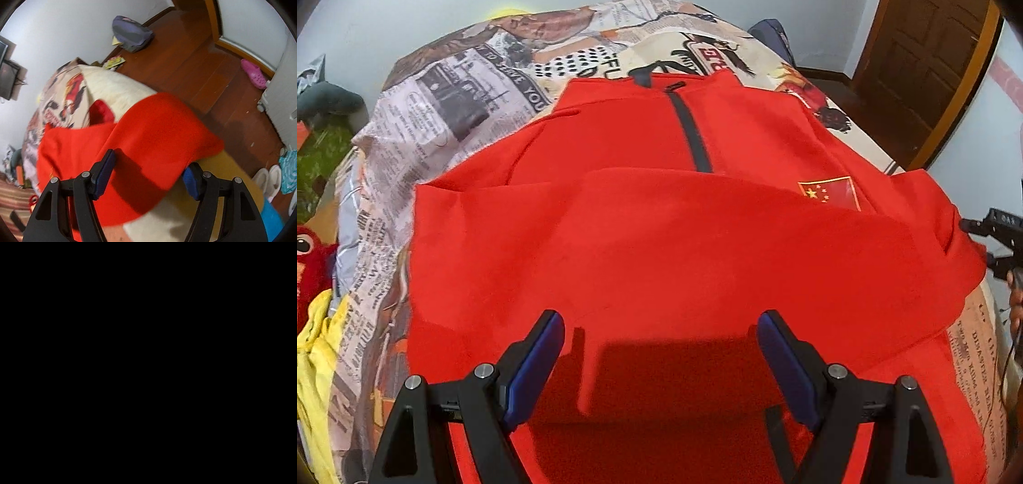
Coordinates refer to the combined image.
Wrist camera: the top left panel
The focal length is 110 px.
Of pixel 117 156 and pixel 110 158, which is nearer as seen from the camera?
pixel 110 158

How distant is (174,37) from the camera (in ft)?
2.711

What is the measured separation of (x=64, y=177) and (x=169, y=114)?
0.239 m

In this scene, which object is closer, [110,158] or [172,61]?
[110,158]

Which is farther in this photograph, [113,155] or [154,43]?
[154,43]

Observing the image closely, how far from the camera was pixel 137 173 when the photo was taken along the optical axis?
10.7 centimetres

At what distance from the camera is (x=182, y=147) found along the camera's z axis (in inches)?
3.87

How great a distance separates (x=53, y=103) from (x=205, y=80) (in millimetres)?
809

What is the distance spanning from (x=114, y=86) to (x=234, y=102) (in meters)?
0.616

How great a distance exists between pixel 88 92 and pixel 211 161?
29.4cm

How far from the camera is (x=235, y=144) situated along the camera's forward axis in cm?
44.1

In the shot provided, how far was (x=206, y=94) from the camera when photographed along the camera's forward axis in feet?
1.917

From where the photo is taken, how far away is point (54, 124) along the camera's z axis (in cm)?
33.3

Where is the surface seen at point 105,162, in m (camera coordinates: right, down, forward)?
(-0.034, 0.033, 0.089)

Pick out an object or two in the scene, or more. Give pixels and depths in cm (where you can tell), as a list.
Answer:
- white cabinet [284,97]
- grey bag [131,35]: 86.5 cm

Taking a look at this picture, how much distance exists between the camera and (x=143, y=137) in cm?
11.5

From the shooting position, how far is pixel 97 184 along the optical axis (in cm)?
6.5

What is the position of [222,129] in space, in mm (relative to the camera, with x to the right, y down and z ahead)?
(400, 35, 496)
